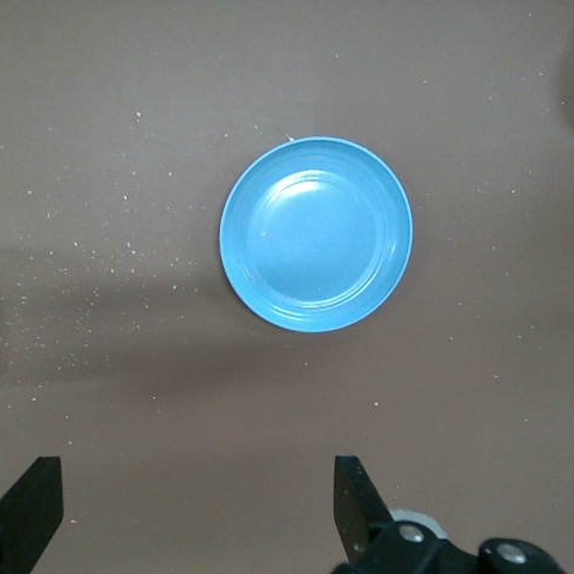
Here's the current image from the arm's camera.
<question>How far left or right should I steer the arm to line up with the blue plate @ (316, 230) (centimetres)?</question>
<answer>10.1 centimetres right.</answer>
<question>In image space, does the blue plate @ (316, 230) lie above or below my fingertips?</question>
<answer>Above.</answer>
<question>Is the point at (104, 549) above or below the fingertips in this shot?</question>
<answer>Below.</answer>
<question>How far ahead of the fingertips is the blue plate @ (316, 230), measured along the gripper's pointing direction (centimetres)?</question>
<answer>33.3 centimetres.</answer>
